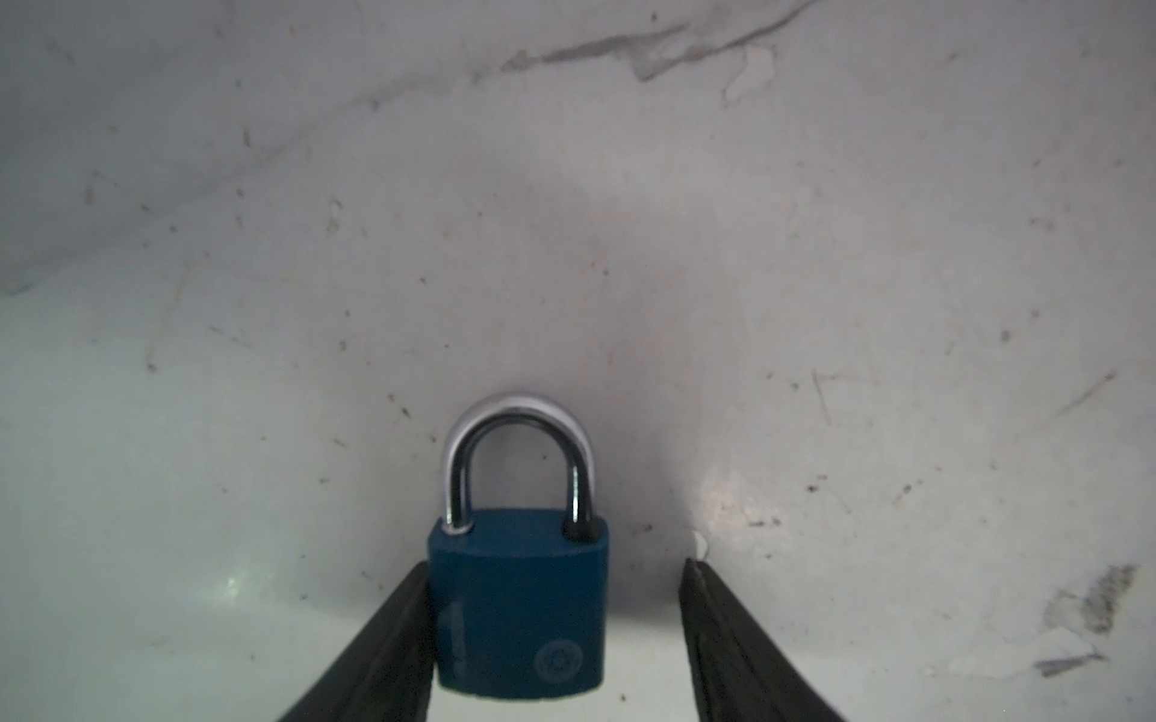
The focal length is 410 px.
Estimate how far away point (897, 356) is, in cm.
8.4
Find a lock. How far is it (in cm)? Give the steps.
Location: (515, 562)
Edge pixels: (428, 546), (607, 546)
Apparent size = 607 − 428 = 179 px
True size ≈ 3.5 cm
Depth = focal length × true size ÷ apparent size = 410 × 3.5 ÷ 179 = 8.0 cm
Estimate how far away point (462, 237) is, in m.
0.080
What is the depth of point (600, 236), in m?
0.080
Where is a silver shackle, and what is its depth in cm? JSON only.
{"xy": [531, 410], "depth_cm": 8.5}
